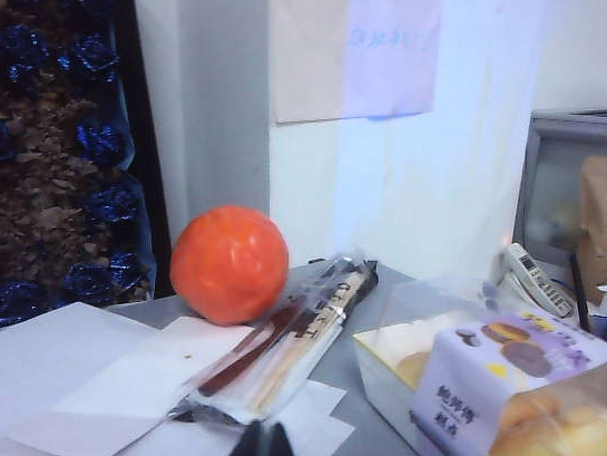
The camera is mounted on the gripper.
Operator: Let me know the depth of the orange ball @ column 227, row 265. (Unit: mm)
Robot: 308 mm
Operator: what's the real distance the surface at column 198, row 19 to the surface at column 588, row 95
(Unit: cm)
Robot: 127.3 cm
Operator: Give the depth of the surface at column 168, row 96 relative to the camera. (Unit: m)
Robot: 0.671 m
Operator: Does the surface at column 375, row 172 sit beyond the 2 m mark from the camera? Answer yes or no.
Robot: no
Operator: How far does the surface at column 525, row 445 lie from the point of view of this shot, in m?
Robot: 0.177 m
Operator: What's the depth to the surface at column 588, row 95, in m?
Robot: 1.453 m
